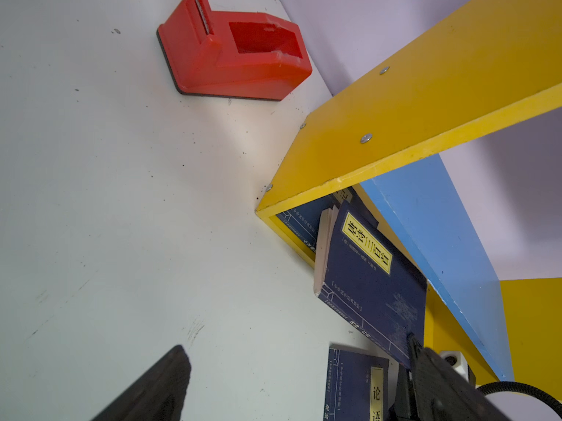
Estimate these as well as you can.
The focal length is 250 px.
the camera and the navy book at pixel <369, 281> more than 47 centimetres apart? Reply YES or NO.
NO
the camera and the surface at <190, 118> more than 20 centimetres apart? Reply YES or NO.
YES
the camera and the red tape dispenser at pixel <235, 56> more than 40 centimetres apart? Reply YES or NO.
NO
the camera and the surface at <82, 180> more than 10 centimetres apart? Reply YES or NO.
YES
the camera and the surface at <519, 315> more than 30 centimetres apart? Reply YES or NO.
YES
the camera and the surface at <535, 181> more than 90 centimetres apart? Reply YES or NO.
NO
